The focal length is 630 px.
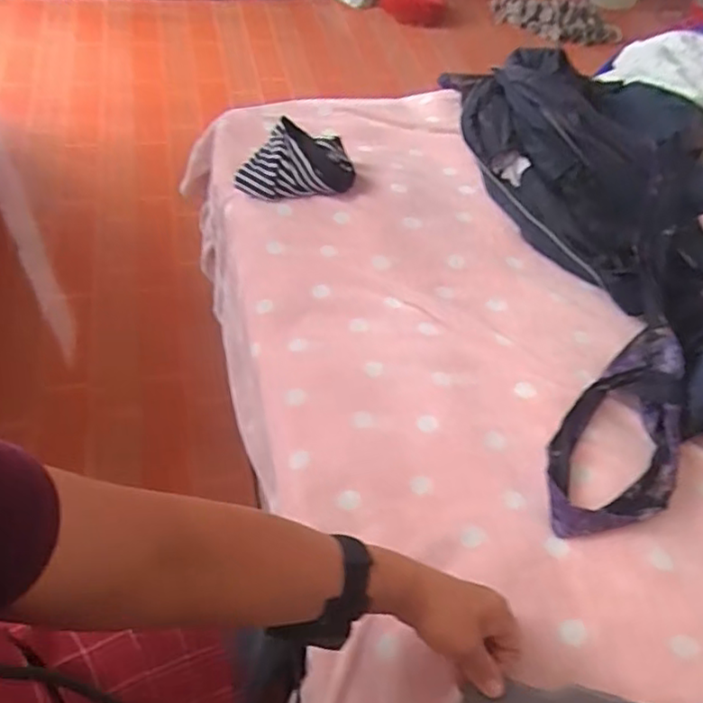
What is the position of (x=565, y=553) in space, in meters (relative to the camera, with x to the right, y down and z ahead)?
(0.204, 0.193, 0.597)

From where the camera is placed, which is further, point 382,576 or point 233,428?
point 233,428

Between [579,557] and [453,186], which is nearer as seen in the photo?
[579,557]

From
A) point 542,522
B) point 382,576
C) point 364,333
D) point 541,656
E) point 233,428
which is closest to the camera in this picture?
point 382,576

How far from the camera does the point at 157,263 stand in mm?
1582

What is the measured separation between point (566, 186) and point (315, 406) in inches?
17.89

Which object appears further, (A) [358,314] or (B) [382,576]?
(A) [358,314]

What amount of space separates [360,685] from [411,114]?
2.954ft

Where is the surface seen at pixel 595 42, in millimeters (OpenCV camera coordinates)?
(927, -1174, 2385)

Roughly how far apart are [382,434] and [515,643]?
0.828ft

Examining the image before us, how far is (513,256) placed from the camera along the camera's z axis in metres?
0.856

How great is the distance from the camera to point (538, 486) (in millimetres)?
645

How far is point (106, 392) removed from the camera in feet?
4.411

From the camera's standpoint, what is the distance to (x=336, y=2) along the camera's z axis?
2616 mm

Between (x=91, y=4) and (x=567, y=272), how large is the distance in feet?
7.945

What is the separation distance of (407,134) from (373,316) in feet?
1.379

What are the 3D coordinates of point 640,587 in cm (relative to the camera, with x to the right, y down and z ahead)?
(26.5, 21.6, 57.5)

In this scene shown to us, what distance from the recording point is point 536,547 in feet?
1.982

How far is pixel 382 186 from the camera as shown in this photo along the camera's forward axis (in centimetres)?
93.1

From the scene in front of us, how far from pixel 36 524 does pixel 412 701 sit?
1.252 ft

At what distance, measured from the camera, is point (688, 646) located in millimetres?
546

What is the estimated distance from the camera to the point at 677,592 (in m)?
0.575

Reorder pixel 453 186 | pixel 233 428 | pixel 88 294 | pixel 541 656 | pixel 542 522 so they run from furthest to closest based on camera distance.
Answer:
pixel 88 294 → pixel 233 428 → pixel 453 186 → pixel 542 522 → pixel 541 656
